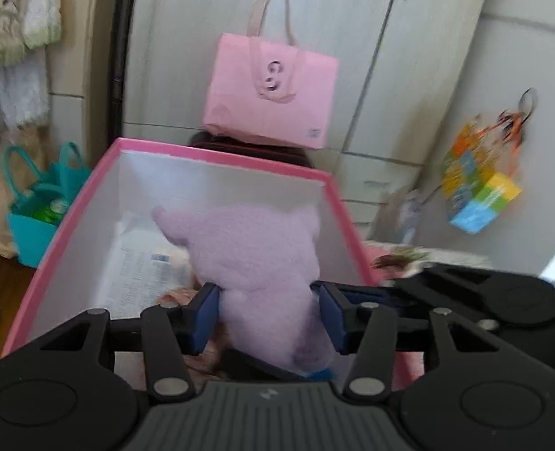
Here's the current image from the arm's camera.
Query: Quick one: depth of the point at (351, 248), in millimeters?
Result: 262 mm.
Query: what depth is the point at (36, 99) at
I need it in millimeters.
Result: 799 mm.
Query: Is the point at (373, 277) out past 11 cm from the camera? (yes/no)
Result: Yes.
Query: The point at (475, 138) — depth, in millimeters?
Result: 800 mm.
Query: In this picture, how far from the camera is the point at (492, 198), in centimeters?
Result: 74 cm.
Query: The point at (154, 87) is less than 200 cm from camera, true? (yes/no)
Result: Yes.
